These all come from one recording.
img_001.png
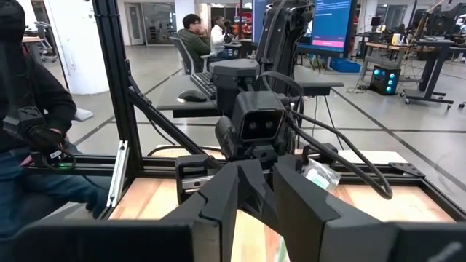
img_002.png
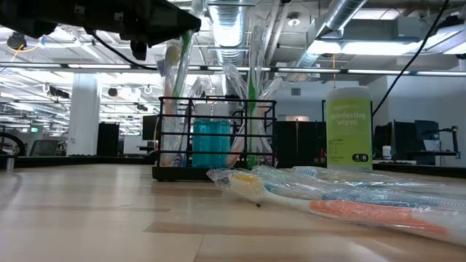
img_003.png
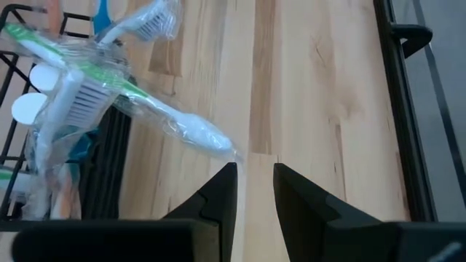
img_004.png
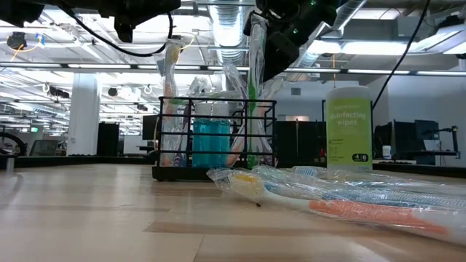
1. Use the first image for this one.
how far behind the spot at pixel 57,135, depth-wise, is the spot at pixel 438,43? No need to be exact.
2.89 m, approximately.
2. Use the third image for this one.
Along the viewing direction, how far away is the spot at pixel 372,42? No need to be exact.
It's about 0.40 m away.
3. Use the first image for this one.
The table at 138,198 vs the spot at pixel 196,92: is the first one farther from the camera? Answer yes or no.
No
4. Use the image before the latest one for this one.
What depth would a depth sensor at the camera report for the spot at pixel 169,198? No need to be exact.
0.25 m or so.
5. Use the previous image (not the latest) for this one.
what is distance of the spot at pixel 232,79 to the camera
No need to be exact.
The depth is 0.31 m.
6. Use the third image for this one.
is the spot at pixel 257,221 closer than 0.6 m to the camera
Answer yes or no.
Yes
